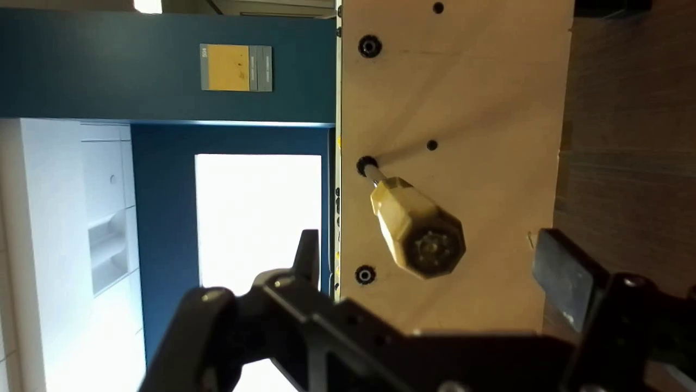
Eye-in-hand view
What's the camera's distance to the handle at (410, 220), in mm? 189 millimetres.
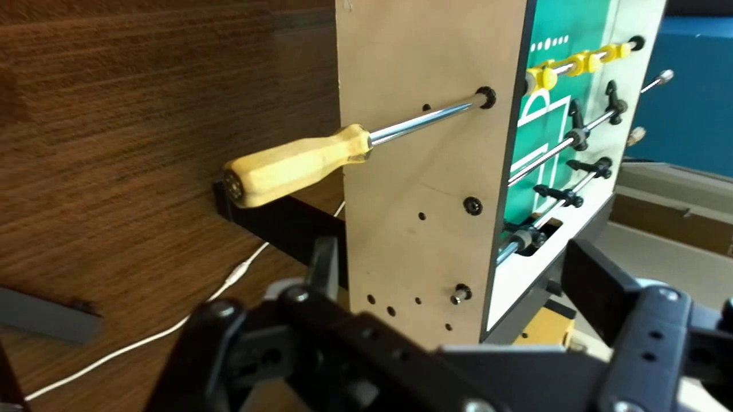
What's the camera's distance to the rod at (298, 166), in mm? 308 millimetres.
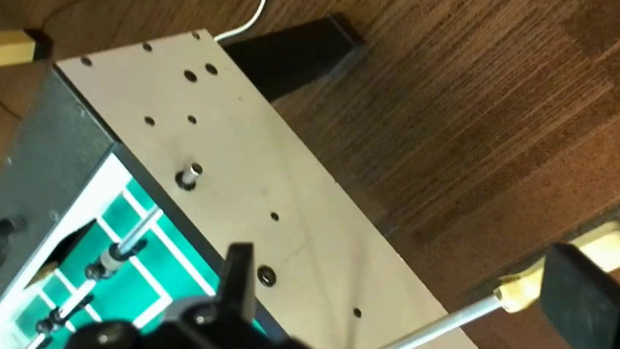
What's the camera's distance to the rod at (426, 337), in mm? 568 millimetres.
